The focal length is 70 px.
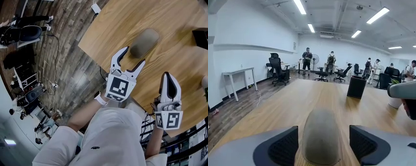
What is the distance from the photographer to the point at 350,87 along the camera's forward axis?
0.376 m

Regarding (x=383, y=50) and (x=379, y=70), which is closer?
(x=379, y=70)

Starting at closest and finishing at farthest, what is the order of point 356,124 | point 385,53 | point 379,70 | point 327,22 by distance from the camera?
1. point 356,124
2. point 379,70
3. point 327,22
4. point 385,53

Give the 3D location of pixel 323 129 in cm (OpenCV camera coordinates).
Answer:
(2.2, 9.8, 13.4)

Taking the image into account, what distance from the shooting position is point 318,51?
5641mm

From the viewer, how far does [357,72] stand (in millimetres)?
5307

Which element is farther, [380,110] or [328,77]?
[328,77]

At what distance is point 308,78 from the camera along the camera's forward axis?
13.271 ft

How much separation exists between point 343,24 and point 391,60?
540.9 centimetres

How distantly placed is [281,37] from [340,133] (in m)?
4.755

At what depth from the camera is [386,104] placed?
0.928 feet

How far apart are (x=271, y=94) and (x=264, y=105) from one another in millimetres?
2012

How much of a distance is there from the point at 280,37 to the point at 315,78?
294.8cm

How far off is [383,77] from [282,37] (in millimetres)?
4817

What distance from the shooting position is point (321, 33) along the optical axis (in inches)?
190.10

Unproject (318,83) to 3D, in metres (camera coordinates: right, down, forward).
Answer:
(0.050, 0.004, 0.614)

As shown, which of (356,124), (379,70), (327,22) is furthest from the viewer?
(327,22)

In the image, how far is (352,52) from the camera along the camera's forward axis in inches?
200.58

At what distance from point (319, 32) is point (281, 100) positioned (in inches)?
240.25

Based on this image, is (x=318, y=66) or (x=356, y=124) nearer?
(x=356, y=124)

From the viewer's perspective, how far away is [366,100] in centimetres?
34.6

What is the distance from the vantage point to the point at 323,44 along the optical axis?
5.451 metres

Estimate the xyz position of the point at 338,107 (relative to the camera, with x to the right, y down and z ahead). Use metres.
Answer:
(0.116, 0.107, 0.294)
